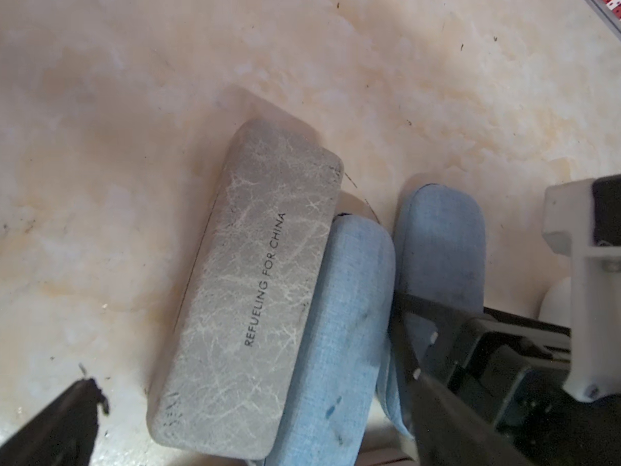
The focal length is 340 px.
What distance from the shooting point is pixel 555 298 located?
1.121ft

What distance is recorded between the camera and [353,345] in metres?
0.208

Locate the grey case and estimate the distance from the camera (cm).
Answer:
[251, 282], 17.5 cm

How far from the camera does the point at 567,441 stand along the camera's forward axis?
0.537 ft

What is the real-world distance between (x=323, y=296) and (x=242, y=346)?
2.07 inches

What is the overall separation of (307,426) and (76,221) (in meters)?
0.157

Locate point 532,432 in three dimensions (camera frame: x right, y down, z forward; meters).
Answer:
(0.092, 0.079, 0.173)

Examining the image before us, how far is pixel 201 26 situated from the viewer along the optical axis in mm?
193

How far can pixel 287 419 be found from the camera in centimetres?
19.0

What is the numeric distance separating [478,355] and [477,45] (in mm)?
263

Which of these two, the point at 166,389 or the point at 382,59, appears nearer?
the point at 166,389

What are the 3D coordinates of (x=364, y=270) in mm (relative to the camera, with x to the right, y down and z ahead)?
(29, 20, 214)

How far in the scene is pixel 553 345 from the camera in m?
0.185

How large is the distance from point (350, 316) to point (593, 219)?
0.115 m

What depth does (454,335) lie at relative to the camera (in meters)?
0.182

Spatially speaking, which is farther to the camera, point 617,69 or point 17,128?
point 617,69

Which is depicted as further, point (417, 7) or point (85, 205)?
point (417, 7)

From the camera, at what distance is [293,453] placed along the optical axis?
189 mm
